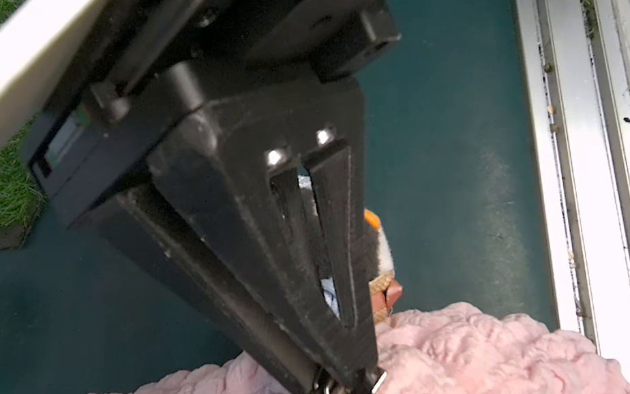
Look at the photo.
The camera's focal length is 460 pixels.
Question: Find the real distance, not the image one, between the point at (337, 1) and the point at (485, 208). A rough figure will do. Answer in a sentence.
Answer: I'd say 0.23 meters.

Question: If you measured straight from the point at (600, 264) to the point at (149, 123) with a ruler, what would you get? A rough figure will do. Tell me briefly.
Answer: About 0.27 meters apart.

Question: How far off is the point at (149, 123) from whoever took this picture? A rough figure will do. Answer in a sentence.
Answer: The point at (149, 123) sits about 0.09 meters away.

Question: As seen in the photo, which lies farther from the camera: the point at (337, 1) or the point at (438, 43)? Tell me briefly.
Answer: Probably the point at (438, 43).

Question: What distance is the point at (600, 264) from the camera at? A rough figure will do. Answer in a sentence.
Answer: I'd say 0.27 meters.

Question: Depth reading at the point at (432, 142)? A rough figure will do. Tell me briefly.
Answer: 0.31 meters or so.

